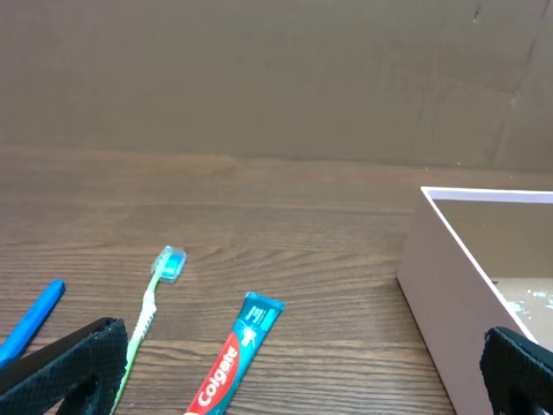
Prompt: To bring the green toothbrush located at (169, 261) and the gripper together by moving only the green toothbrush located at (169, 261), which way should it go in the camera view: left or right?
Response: right

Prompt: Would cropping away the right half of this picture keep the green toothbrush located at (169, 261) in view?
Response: yes

